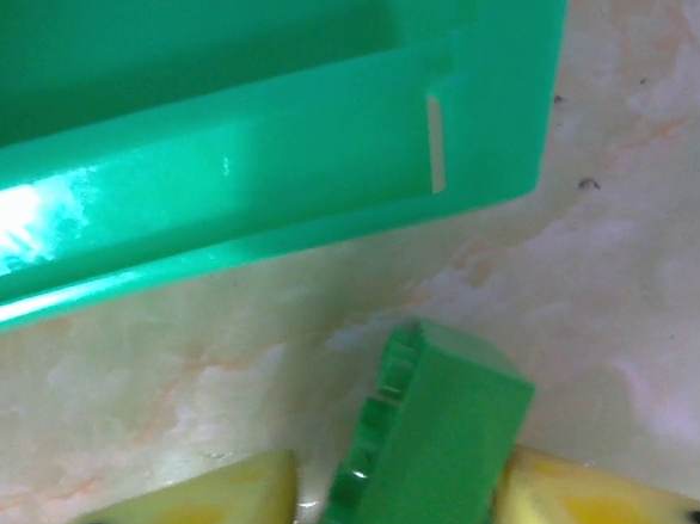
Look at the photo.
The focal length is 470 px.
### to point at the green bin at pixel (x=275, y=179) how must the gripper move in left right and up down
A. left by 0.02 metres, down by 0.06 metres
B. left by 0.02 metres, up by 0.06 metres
B

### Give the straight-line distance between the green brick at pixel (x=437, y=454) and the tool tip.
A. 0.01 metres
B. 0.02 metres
B

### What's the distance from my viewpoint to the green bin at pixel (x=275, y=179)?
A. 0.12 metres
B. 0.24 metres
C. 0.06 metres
C

